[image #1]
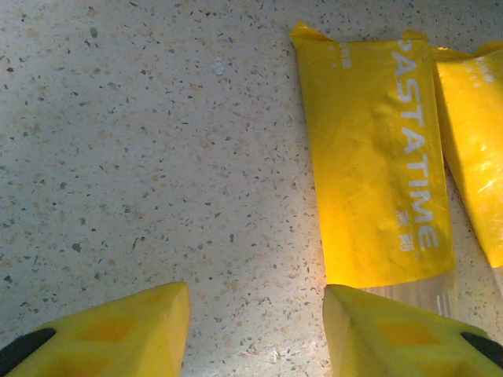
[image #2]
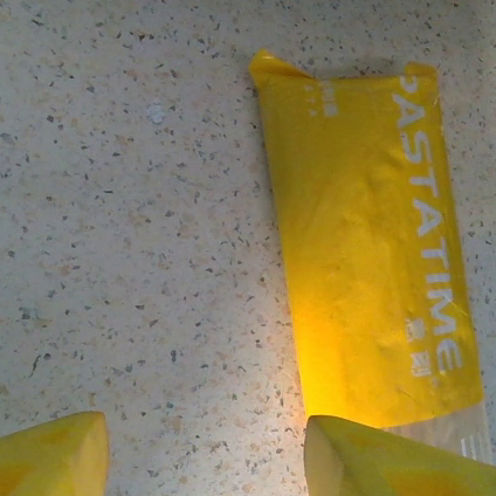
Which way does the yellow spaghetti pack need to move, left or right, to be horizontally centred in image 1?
left

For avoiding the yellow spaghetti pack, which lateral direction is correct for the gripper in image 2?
left

